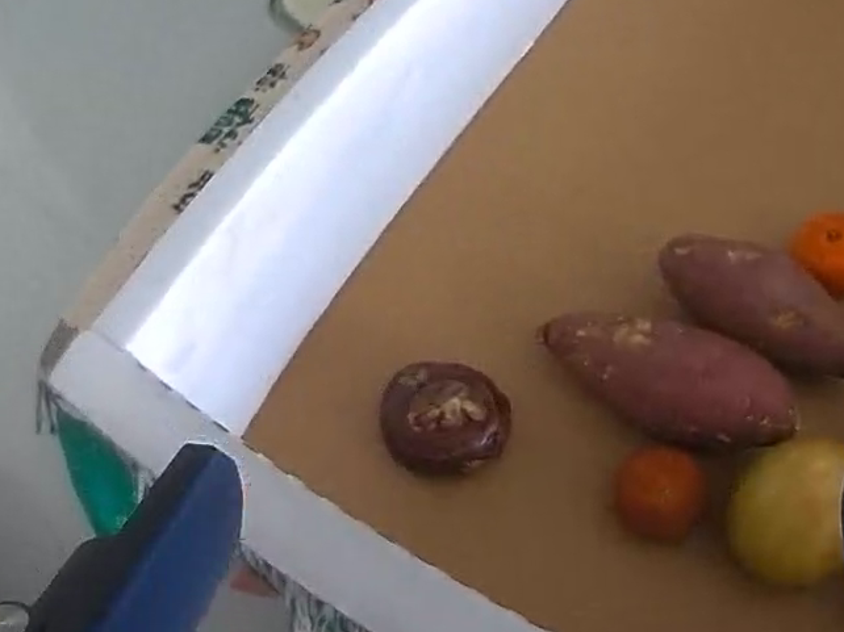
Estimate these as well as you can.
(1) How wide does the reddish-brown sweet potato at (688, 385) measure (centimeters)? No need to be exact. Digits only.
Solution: 4
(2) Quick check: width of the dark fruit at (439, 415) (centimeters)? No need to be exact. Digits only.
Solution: 4
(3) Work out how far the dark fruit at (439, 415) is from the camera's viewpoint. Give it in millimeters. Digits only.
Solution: 258
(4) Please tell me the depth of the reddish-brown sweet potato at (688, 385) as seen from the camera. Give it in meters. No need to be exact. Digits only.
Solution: 0.25
